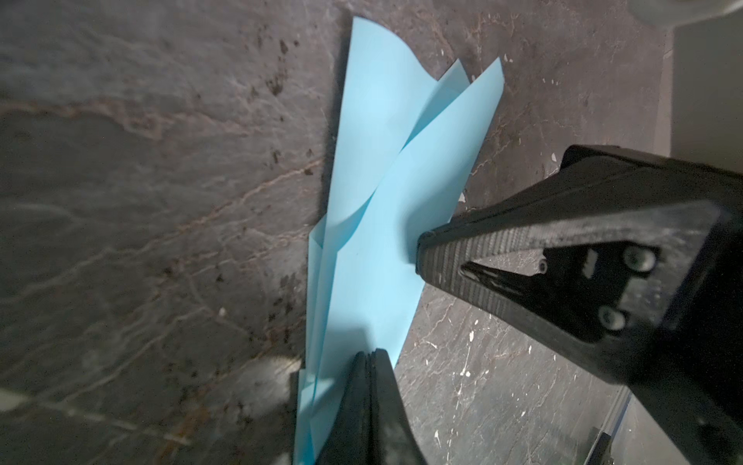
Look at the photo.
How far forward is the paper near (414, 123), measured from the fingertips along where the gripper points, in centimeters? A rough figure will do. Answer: about 4 centimeters
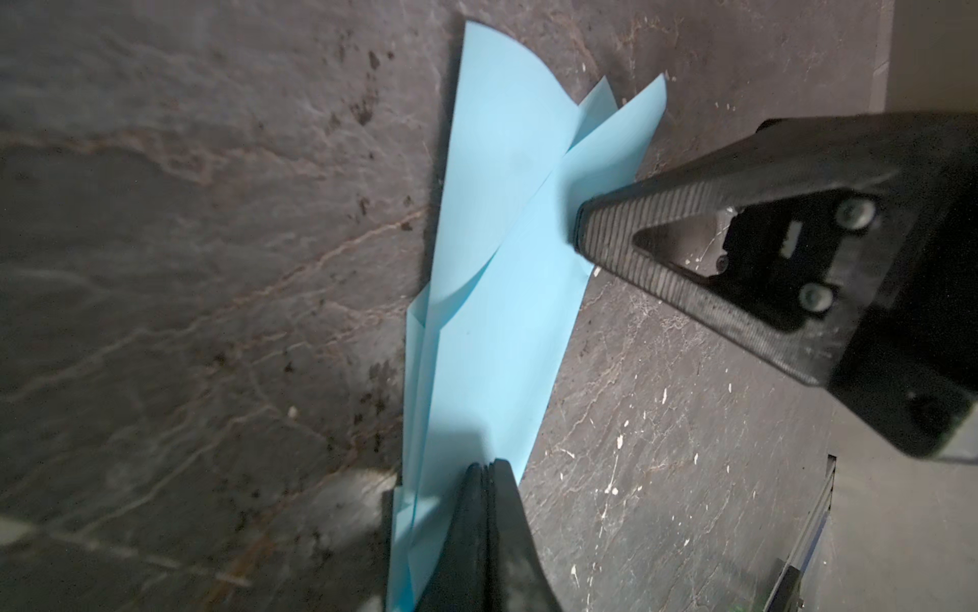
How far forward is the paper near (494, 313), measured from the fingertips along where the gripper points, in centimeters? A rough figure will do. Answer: about 2 centimeters
